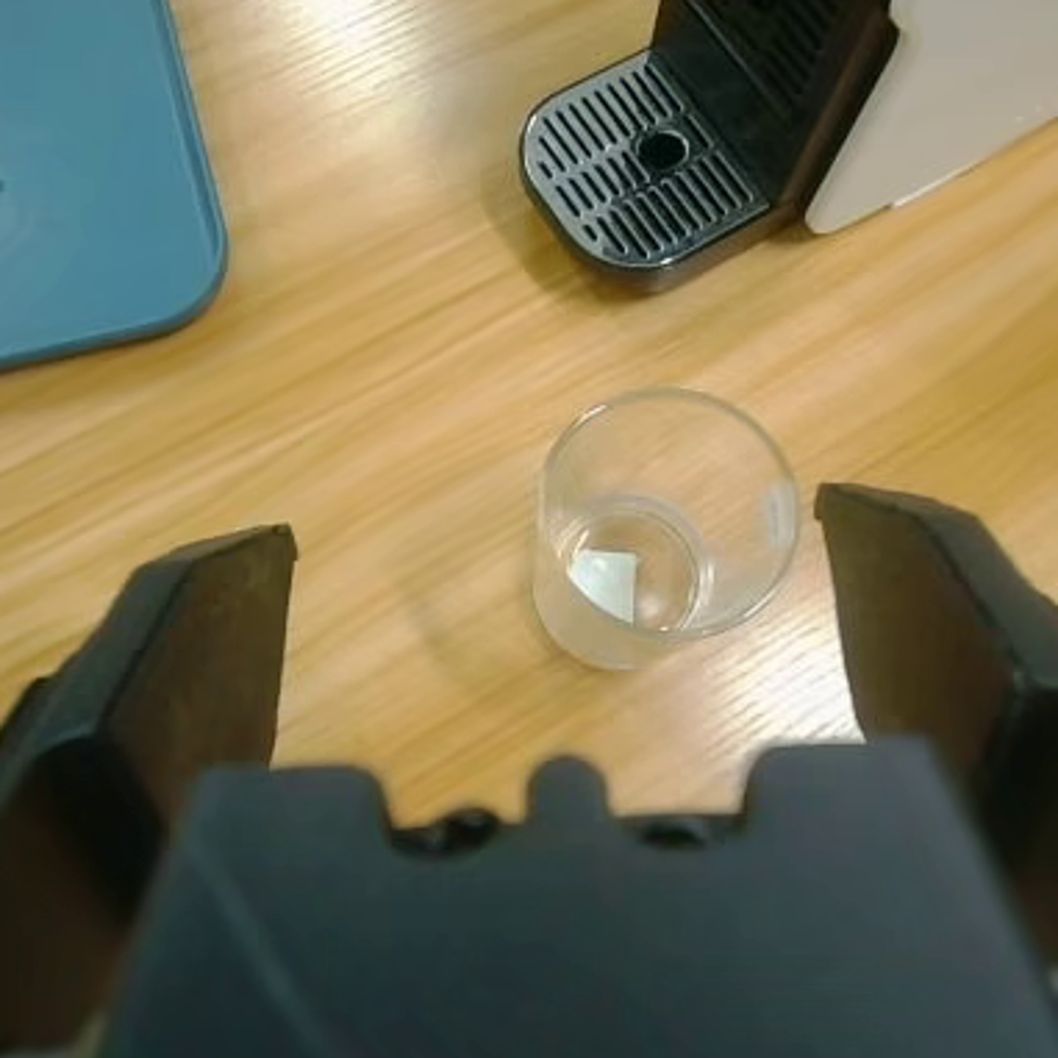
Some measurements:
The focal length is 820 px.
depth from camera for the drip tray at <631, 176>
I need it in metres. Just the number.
0.313
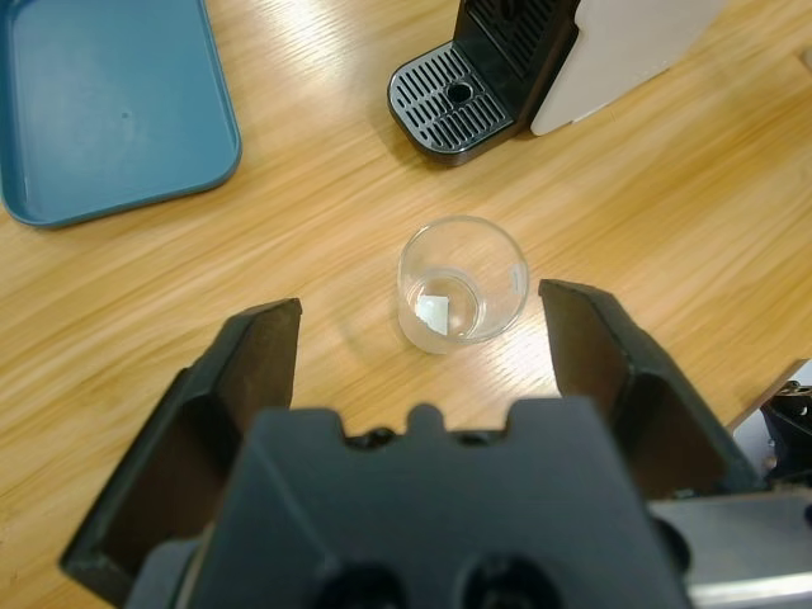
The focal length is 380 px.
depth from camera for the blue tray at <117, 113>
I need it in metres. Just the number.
0.281
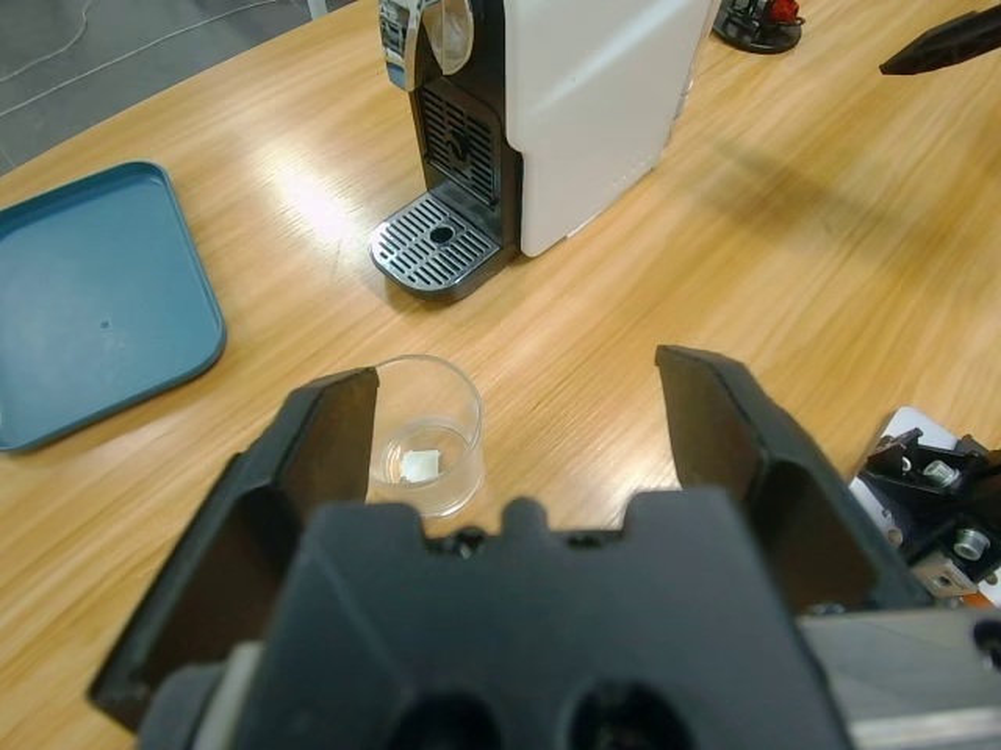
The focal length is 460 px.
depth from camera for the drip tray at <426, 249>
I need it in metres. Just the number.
0.346
